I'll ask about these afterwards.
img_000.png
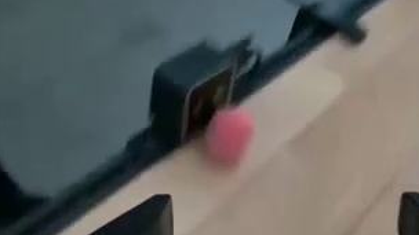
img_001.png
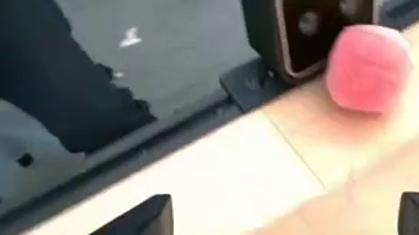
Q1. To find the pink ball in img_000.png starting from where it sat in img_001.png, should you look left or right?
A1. Left

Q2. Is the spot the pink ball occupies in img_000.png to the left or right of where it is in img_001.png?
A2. Left

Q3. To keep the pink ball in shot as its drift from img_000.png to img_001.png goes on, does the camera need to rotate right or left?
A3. Right

